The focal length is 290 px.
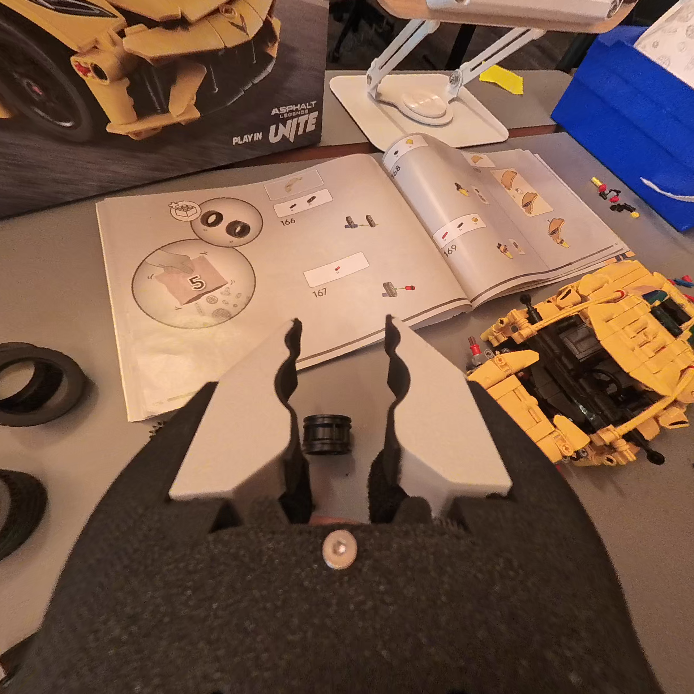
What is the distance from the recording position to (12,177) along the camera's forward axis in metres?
0.20

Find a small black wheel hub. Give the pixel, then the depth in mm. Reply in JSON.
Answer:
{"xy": [326, 434], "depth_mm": 170}

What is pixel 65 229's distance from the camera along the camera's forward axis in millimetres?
223

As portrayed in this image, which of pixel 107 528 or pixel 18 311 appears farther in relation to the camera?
pixel 18 311

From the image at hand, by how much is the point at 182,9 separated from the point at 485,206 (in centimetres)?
28.4

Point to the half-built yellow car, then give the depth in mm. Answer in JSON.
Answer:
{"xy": [586, 379], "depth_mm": 200}

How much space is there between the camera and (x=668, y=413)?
0.663 ft

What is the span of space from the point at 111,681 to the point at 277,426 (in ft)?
0.15

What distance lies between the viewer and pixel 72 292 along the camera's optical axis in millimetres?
204

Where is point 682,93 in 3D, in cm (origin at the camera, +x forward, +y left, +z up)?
(34.1, -39.3, 29.7)

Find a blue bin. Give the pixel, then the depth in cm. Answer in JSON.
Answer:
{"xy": [634, 112], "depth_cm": 38.2}

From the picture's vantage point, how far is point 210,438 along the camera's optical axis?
0.241 ft

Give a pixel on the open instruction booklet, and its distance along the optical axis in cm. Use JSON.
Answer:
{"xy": [300, 270], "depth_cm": 24.2}

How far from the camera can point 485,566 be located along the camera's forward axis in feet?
0.16

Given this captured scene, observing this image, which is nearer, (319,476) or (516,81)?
(319,476)

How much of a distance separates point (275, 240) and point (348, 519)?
21.9 centimetres

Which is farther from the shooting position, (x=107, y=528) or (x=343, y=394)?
(x=343, y=394)

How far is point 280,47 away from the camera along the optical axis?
0.774ft

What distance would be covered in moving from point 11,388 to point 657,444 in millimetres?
462

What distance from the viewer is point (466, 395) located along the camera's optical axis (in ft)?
0.29

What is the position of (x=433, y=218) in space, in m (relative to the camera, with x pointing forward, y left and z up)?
(0.275, -0.081, 0.122)
